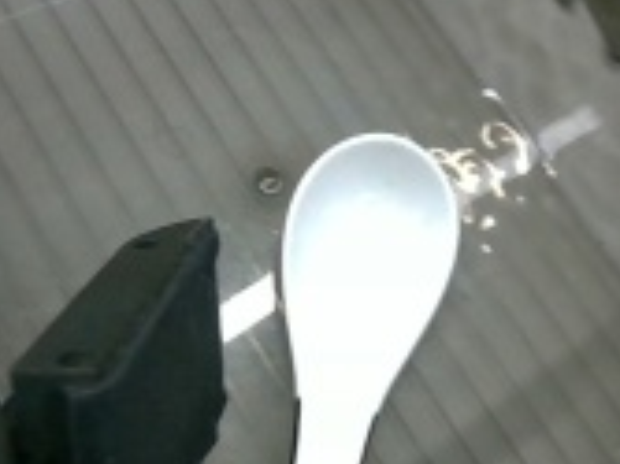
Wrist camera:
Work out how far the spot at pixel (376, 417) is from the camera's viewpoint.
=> ~19.9cm
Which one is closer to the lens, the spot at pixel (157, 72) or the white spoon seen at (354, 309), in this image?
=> the white spoon seen at (354, 309)
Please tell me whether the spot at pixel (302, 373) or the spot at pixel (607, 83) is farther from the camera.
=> the spot at pixel (607, 83)
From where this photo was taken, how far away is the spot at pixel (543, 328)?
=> ~21.3cm
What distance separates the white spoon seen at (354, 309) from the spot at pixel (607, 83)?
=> ~11.4cm
